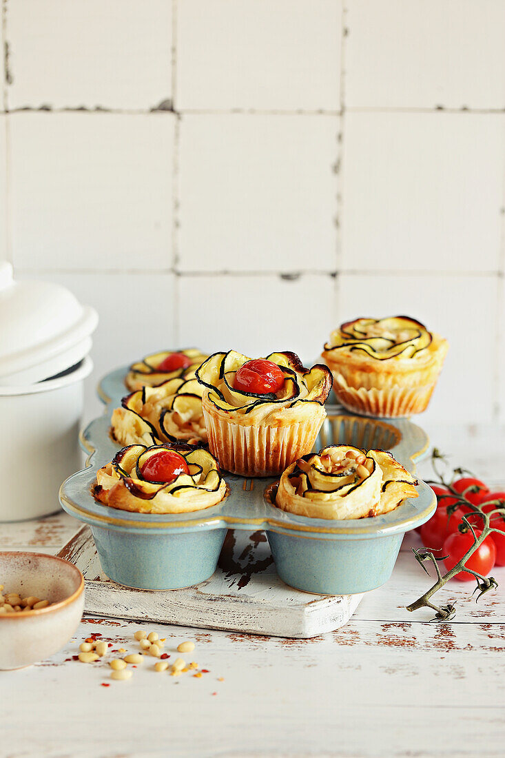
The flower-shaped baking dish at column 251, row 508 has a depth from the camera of 585mm.
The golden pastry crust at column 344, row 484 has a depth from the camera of 573mm.
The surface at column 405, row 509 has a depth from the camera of 584mm.
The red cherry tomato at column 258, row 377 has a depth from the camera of 611mm.
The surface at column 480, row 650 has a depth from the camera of 578mm.
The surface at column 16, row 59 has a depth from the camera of 830mm.
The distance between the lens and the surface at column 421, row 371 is 714mm.
